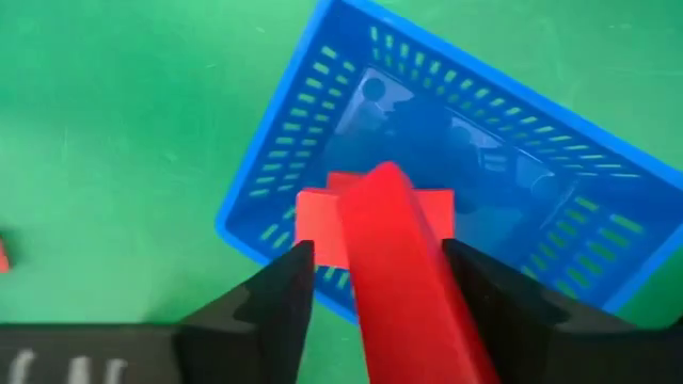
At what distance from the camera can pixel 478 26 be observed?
161 millimetres

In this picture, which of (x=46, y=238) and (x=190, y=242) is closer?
(x=190, y=242)

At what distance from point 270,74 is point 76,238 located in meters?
0.18

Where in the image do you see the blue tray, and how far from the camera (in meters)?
(598, 213), 0.149 meters

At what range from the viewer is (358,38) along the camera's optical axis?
14.3cm

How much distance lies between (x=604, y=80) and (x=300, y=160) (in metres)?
0.15

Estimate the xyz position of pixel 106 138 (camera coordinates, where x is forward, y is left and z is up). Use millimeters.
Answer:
(216, 150, 36)

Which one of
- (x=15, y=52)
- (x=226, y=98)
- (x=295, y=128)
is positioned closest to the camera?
(x=295, y=128)

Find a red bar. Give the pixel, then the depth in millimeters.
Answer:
[400,288], 81 millimeters

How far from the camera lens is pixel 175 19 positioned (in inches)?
7.51

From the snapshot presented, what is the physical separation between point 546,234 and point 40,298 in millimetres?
346

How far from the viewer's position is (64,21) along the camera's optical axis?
0.672ft

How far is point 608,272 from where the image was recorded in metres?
0.13

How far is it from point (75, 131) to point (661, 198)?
0.987 feet

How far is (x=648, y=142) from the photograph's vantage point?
0.514ft

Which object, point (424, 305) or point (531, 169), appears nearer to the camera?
point (424, 305)

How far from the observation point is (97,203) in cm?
22.8

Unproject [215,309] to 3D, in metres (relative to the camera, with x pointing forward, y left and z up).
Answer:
(0.063, 0.023, -0.021)

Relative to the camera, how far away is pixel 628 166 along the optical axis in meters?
0.11
